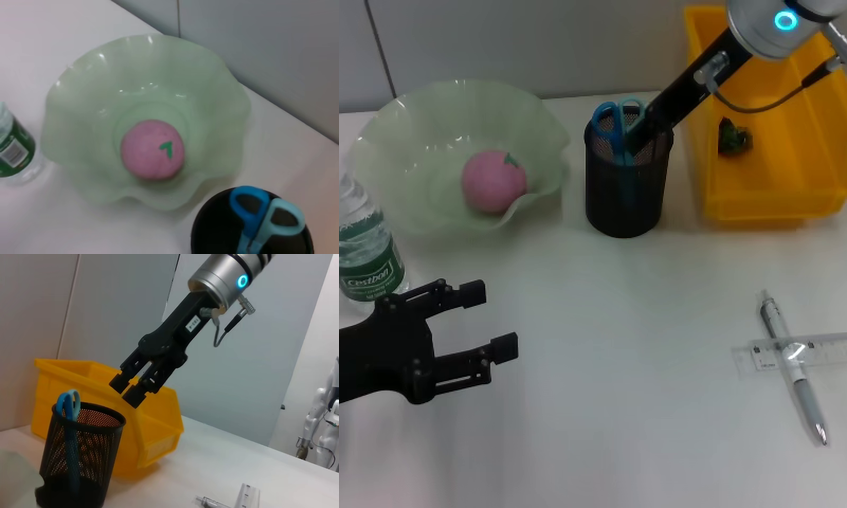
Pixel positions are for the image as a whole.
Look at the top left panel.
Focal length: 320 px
Q1. Tell me the distance between the camera and the peach @ (152,149). Reply in plain English.
A1. The peach @ (152,149) sits 310 millimeters from the camera.

Q2. The fruit plate @ (79,101) is how far from the camera? Reply in plain English.
A2. From the viewpoint of this photo, the fruit plate @ (79,101) is 373 millimeters away.

Q3. how far away is the peach @ (152,149) from the fruit plate @ (79,101)
Reply in plain English.
A3. The distance separating the fruit plate @ (79,101) and the peach @ (152,149) is roughly 120 millimeters.

Q4. How far from the camera would you say the spot at pixel (82,154) is? Reply in plain English.
A4. Judging by eye, the spot at pixel (82,154) is 341 millimeters from the camera.

